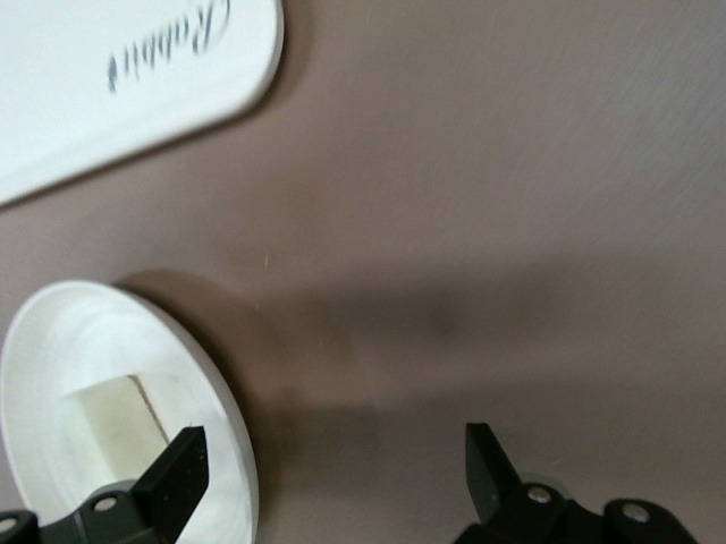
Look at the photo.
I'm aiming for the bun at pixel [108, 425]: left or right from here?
left
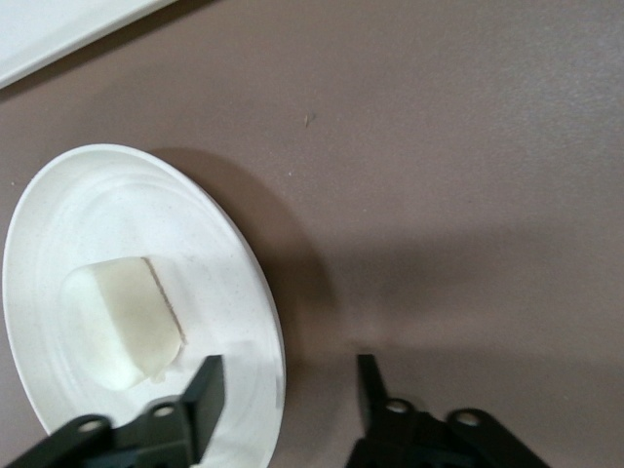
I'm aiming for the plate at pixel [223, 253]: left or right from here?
left
